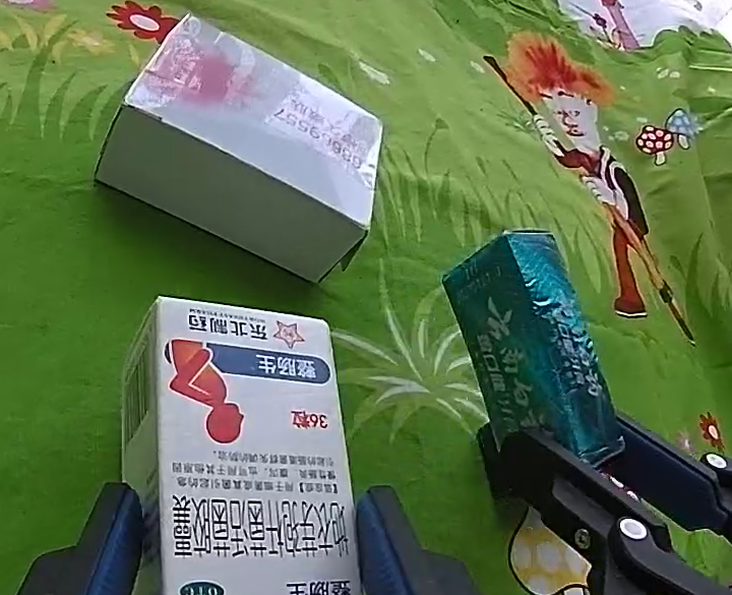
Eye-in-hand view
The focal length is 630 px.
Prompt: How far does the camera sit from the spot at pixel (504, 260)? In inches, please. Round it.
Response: 7

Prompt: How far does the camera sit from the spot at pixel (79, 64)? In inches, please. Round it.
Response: 8

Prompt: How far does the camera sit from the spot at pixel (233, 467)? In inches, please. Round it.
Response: 4

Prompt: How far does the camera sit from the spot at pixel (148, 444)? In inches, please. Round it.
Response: 4

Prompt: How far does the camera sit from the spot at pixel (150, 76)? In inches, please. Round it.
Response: 7

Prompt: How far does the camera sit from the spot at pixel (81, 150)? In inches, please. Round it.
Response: 8

